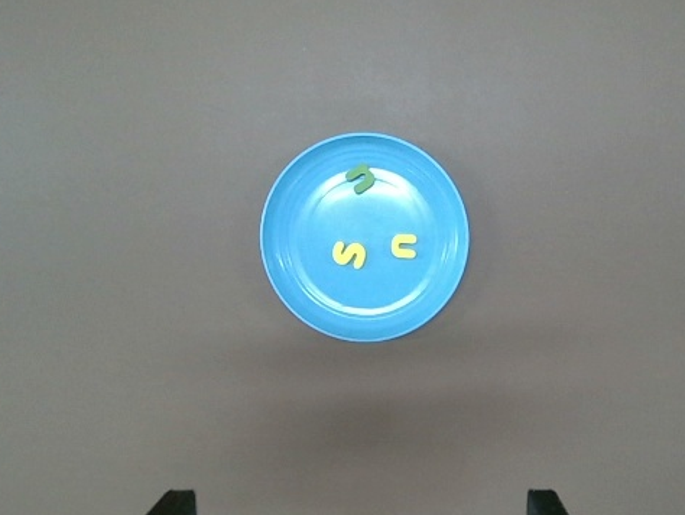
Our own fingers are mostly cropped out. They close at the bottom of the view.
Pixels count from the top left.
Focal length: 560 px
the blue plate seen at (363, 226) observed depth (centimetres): 54.7
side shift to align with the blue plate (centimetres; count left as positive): 2.5
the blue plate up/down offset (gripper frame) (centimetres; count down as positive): -9.0
